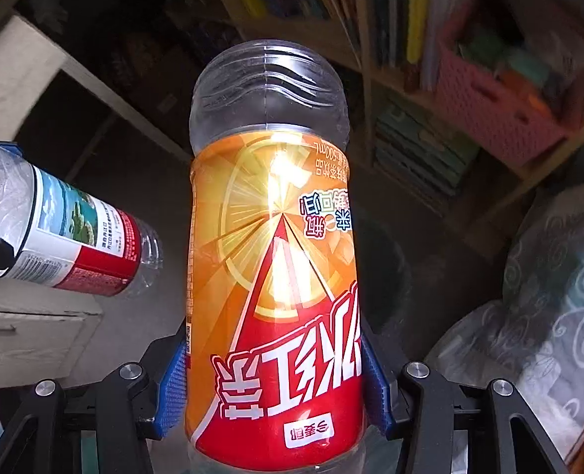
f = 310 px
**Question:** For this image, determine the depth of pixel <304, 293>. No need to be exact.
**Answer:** about 9 cm

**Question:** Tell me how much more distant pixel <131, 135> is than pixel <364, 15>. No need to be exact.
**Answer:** about 74 cm

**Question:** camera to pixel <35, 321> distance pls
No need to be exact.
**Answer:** about 58 cm

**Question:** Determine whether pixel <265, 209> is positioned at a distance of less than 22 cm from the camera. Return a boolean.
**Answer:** true

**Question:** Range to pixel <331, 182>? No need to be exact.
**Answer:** about 10 cm

